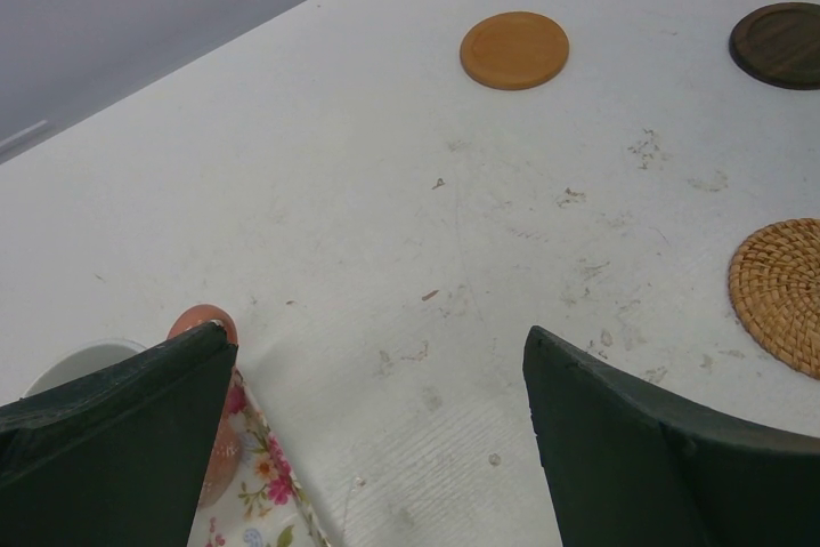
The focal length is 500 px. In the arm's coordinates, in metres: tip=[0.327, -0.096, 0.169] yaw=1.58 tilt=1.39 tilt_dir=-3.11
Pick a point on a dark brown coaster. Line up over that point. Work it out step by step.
Dark brown coaster: at (800, 45)
Where the gripper would land: (424, 439)
Gap right in the picture: about 0.294 m
Gap up in the picture: about 0.277 m
Picture right, in the arm's axes = (cos(yaw), sin(yaw)) = (cos(1.58), sin(1.58)) = (-0.009, 1.000)
Picture up, in the arm's axes = (-sin(yaw), cos(yaw)) = (-1.000, -0.009)
Move = gap right * picture right + gap up * picture up = 0.294 * (-0.009, 1.000) + 0.277 * (-1.000, -0.009) = (-0.280, 0.292) m
New position = tip + move = (0.327, -0.096) + (-0.280, 0.292) = (0.047, 0.196) m
Distance to move = sqrt((-0.280)^2 + 0.292^2) = 0.405 m
Already lined up (within 0.02 m)? 0.405 >= 0.02, so no
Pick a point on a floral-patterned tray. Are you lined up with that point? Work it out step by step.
Floral-patterned tray: at (262, 515)
Where the gripper would land: (424, 439)
Gap right in the picture: about -0.093 m
Gap up in the picture: about -0.040 m
Picture right, in the arm's axes = (cos(yaw), sin(yaw)) = (cos(1.58), sin(1.58)) = (-0.009, 1.000)
Picture up, in the arm's axes = (-sin(yaw), cos(yaw)) = (-1.000, -0.009)
Move = gap right * picture right + gap up * picture up = -0.093 * (-0.009, 1.000) + (-0.040) * (-1.000, -0.009) = (0.041, -0.093) m
New position = tip + move = (0.327, -0.096) + (0.041, -0.093) = (0.368, -0.189) m
Distance to move = sqrt(0.041^2 + (-0.093)^2) = 0.102 m
Lined up (within 0.02 m)? 0.102 >= 0.02, so no
